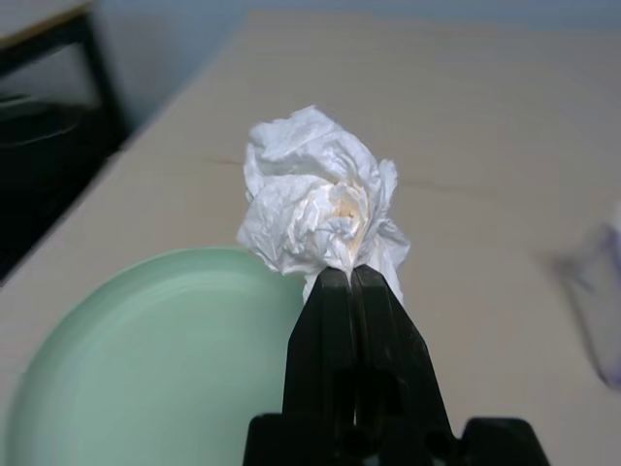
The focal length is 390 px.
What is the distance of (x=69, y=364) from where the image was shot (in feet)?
0.737

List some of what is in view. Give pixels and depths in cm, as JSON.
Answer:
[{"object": "crumpled white tissue", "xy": [320, 199], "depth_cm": 11.9}, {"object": "green plate", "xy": [146, 359], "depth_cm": 23.7}]

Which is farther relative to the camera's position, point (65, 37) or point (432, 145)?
point (65, 37)

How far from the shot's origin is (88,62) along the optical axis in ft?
3.150

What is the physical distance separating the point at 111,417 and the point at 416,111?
1.555 feet

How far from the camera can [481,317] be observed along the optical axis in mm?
279

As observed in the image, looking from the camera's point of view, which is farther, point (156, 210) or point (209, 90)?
point (209, 90)

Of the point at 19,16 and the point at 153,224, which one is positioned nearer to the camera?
the point at 153,224

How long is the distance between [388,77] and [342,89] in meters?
0.090

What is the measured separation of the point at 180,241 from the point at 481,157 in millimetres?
336

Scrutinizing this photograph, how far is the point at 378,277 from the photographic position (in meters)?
0.106

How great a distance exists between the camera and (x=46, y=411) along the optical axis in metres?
0.204

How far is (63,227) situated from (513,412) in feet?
1.240

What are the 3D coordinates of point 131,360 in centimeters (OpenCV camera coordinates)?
(-11.1, 8.0, 23.5)

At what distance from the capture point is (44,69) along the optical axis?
4.406 ft

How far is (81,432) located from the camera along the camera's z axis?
8.04 inches

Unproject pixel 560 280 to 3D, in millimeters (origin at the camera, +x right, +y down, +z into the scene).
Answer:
(203, 38, 306)

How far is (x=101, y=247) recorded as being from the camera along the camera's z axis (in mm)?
321
